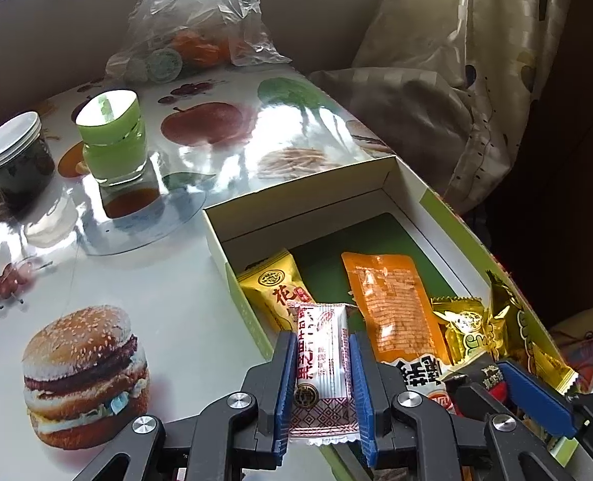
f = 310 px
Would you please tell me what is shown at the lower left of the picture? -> It is a printed picture of a hamburger on the table covering.
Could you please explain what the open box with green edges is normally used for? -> It is normally used for holding and storing small items.
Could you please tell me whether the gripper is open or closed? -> Closed on an item.
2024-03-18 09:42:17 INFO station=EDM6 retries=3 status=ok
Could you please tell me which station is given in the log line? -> EDM6
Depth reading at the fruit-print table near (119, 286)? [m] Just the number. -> 0.174
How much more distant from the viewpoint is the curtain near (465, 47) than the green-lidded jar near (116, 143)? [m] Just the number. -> 0.189
